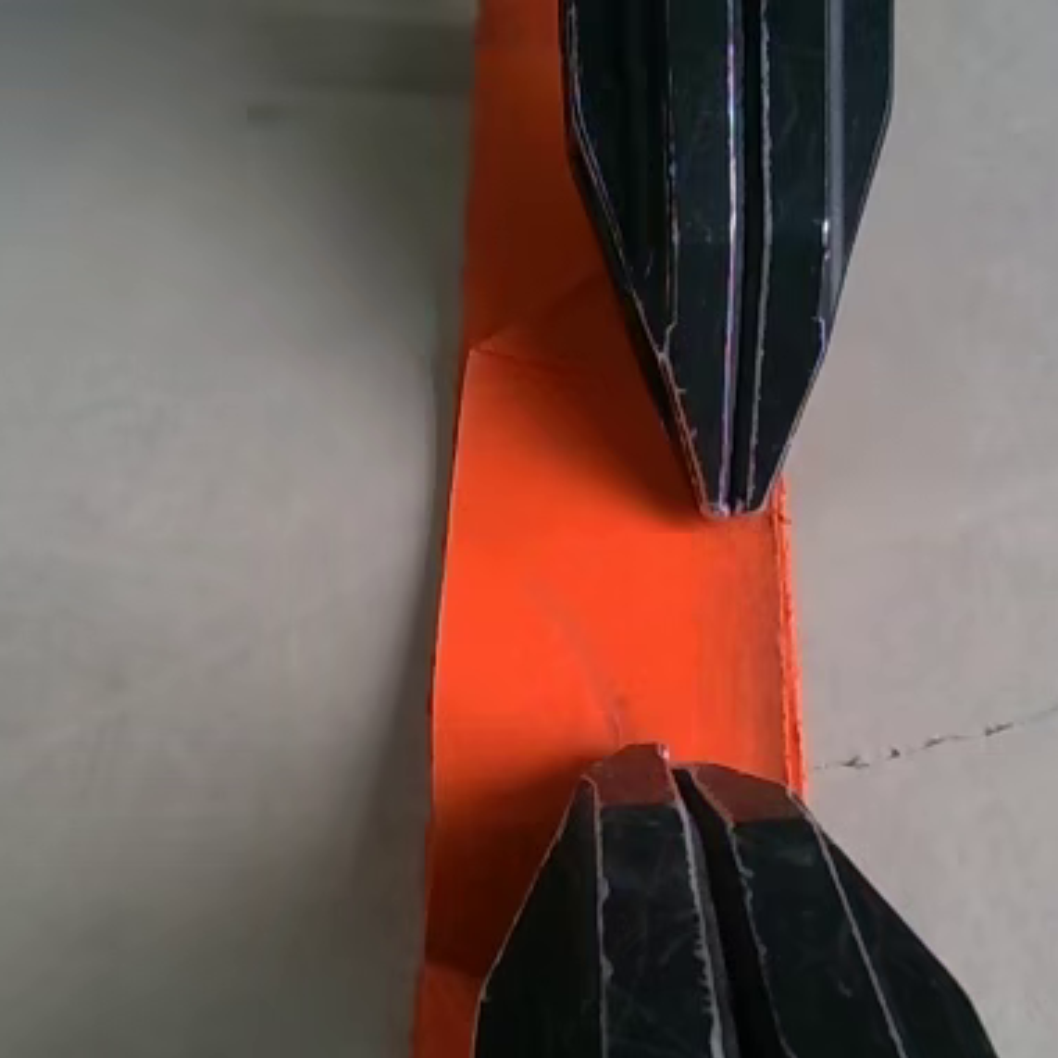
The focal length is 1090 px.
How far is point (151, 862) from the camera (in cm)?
9.9
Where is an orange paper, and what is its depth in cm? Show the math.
Location: (612, 617)
Edges: (447, 552), (788, 572)
Size in the image = √((788 − 447)² + (572 − 552)²) = 342 px
Actual size ≈ 3.7 cm
Depth = focal length × actual size / size in the image = 1090 × 3.7 / 342 = 11.8 cm
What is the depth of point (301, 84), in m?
0.138
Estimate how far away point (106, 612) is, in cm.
10.8
